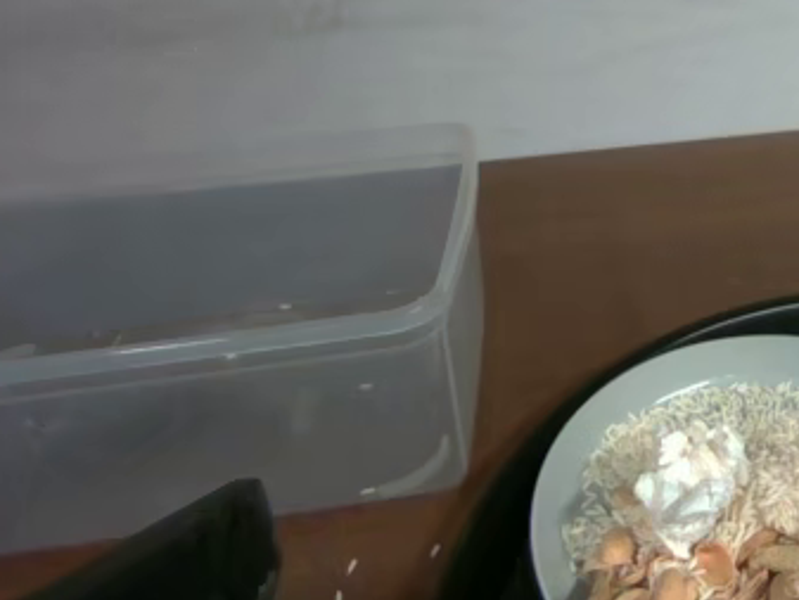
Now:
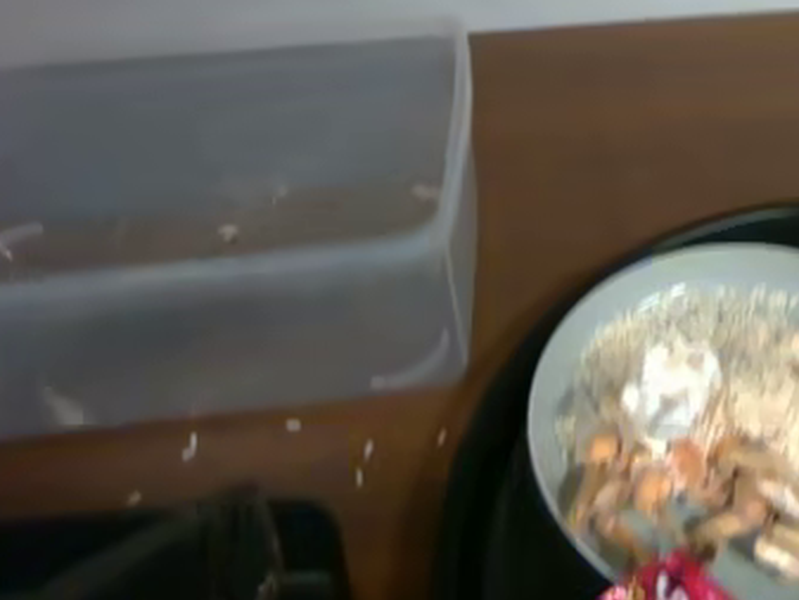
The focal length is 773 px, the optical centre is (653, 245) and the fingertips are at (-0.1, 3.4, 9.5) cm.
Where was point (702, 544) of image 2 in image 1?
out of view
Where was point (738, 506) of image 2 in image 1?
out of view
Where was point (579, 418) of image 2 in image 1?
[589, 523]
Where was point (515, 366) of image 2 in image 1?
[518, 467]
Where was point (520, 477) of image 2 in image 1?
[521, 592]
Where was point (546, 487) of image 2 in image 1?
[550, 596]
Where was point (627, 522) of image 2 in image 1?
out of view
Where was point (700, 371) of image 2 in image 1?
[723, 458]
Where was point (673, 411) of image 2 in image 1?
[695, 500]
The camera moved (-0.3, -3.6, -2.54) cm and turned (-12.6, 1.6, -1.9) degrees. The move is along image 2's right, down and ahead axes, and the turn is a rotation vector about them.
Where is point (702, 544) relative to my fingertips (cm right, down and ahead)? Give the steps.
In image 1: out of view, so can't triangulate
Depth by eye ≈ 28.1 cm
Right of the camera = (x − centre x) × depth ÷ focal length = (702 − 653) × 28.1 ÷ 773 = 1.8 cm
Down from the camera = (y − centre y) × depth ÷ focal length = (544 − 245) × 28.1 ÷ 773 = 10.9 cm
From the fingertips = (right, down, depth) − fingertips = (1.8, 10.9, 28.1) − (-0.1, 3.4, 9.5) = (1.9, 7.5, 18.6) cm
Between the fingers? no
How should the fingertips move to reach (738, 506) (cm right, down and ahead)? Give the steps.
In image 1: out of view, so can't triangulate
Depth by eye ≈ 29.3 cm
Right of the camera = (x − centre x) × depth ÷ focal length = (738 − 653) × 29.3 ÷ 773 = 3.2 cm
Down from the camera = (y − centre y) × depth ÷ focal length = (506 − 245) × 29.3 ÷ 773 = 9.9 cm
From the fingertips = (right, down, depth) − fingertips = (3.2, 9.9, 29.3) − (-0.1, 3.4, 9.5) = (3.3, 6.5, 19.8) cm
Between the fingers? no
